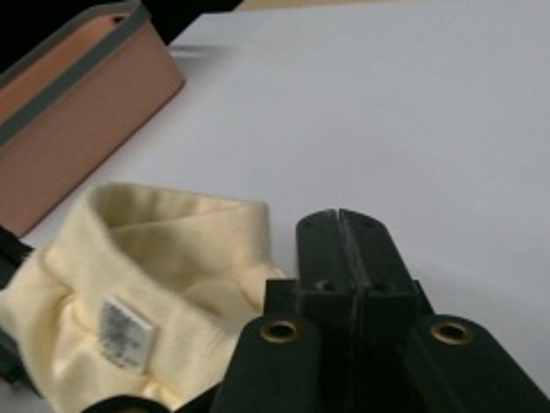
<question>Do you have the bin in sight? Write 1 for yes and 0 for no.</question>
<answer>1</answer>
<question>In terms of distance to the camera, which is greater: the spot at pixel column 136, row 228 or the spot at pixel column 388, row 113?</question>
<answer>The spot at pixel column 388, row 113 is farther.</answer>
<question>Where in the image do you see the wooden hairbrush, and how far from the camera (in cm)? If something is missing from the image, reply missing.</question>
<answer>missing</answer>
